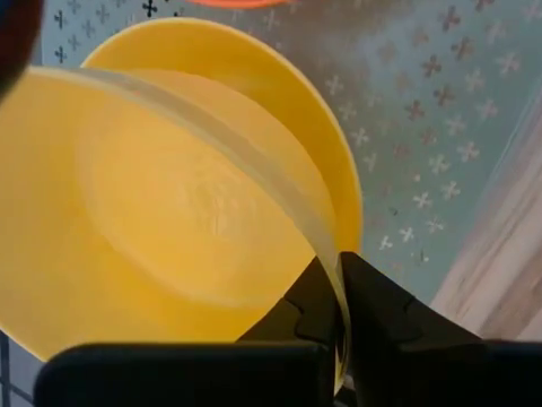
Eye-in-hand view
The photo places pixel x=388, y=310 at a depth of 3in.
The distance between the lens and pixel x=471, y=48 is 9in.
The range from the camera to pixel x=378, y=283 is 3in.
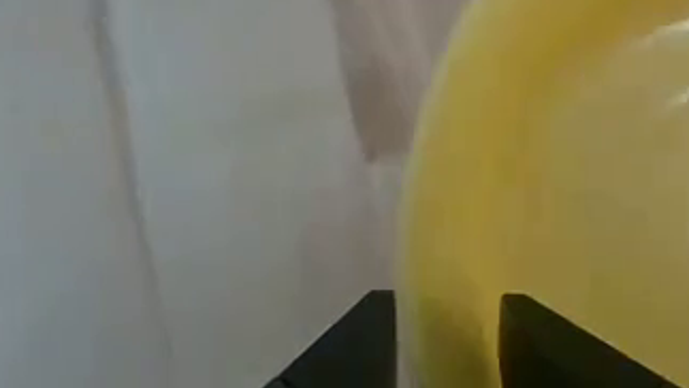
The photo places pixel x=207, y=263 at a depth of 5in.
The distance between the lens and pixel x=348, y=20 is 6in.
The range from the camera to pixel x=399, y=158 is 5in.
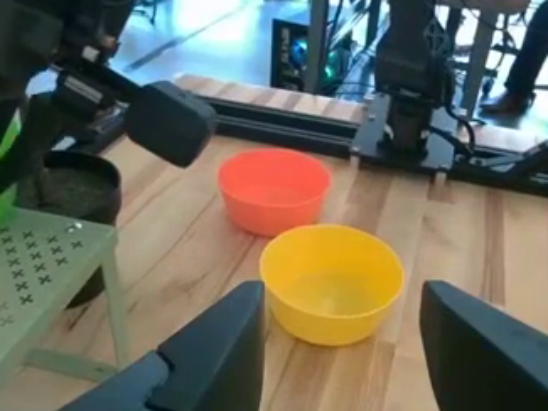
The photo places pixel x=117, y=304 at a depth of 14in.
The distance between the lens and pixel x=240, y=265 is 21in.
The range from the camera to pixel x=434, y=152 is 27in.
